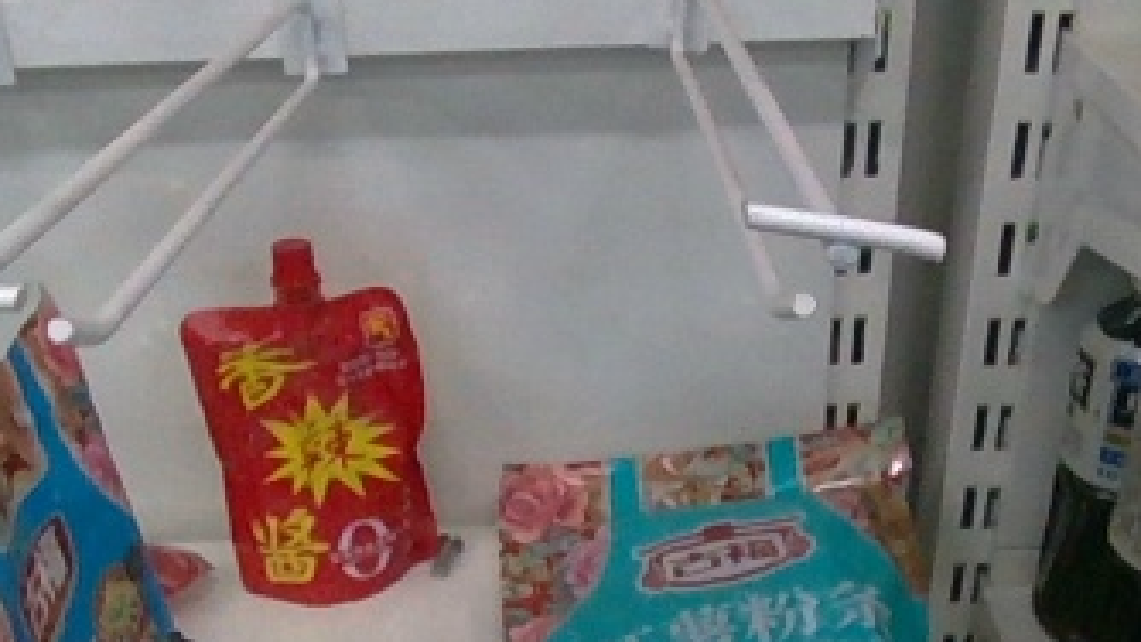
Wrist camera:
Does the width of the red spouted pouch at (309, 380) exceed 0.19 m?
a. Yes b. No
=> b.
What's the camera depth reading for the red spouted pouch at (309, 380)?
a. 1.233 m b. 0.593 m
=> b.
